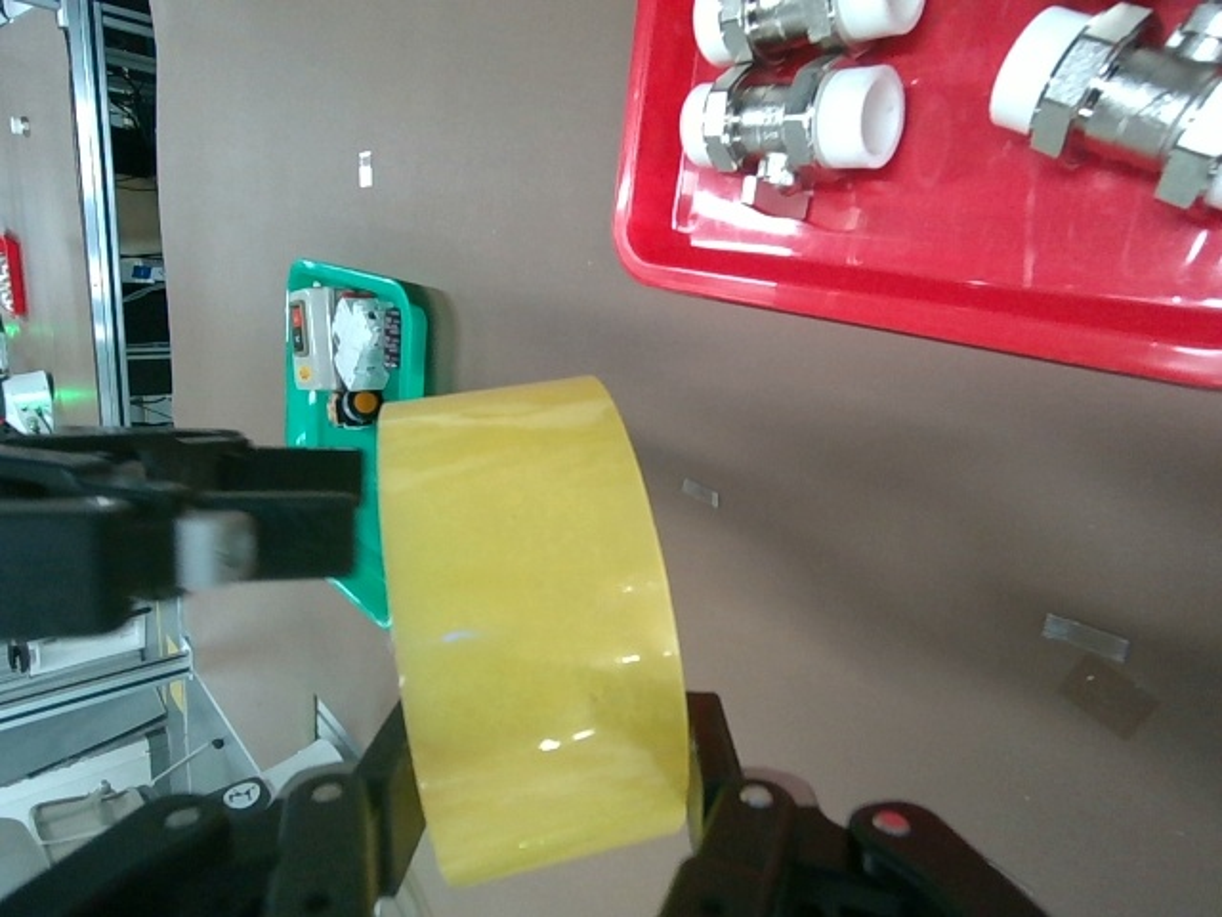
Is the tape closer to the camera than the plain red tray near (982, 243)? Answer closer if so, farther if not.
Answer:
closer
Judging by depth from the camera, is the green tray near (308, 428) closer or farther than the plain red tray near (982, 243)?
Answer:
farther
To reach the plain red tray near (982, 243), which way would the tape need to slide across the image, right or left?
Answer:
right
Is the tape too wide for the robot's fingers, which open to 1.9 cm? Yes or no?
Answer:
yes
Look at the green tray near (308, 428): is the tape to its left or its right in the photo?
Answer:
right
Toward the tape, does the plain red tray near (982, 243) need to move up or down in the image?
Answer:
down
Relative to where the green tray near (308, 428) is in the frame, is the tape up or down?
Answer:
down
